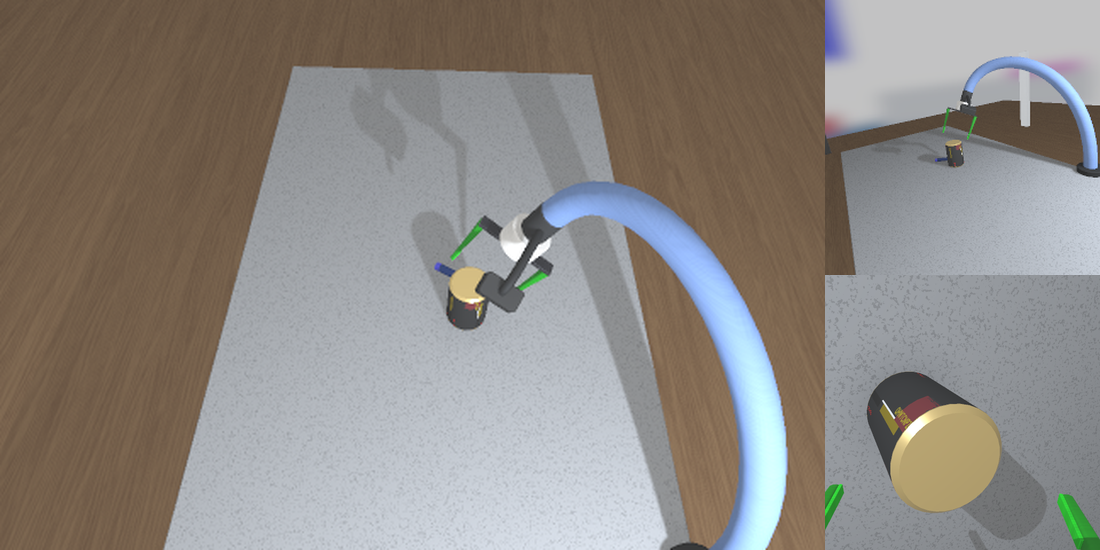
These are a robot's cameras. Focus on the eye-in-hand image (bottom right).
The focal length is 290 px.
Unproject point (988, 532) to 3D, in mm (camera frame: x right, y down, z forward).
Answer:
(33, 153, 366)

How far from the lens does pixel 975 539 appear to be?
0.359 meters

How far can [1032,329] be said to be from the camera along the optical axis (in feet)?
0.977

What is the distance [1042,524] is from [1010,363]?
241 millimetres

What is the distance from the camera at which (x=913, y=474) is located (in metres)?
0.163

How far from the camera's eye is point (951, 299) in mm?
252

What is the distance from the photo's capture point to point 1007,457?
1.113 ft

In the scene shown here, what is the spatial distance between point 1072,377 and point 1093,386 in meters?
0.038

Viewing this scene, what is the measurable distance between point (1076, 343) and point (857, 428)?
0.253 metres

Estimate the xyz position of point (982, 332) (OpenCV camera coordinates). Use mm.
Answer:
(19, -77, 275)

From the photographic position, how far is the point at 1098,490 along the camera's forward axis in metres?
0.437

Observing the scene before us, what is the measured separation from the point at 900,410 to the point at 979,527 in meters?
0.237

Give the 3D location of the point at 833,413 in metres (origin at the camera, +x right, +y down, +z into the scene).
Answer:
(-0.110, 0.001, 0.238)

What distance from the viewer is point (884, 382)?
0.774 feet

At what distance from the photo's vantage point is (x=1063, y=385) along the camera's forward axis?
34.0 cm

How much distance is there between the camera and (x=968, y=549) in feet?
1.180
